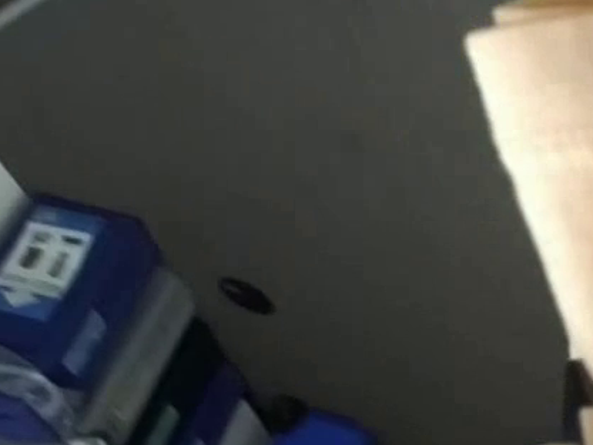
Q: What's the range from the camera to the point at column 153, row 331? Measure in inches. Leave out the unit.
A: 167.5
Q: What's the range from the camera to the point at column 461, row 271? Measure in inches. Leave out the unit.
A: 123.3
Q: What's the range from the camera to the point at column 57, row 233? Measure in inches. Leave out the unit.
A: 164.3
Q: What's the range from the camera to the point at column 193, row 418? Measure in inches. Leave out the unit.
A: 179.7
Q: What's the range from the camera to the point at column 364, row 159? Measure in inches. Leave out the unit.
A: 115.4
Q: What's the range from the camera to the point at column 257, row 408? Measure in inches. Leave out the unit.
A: 198.5
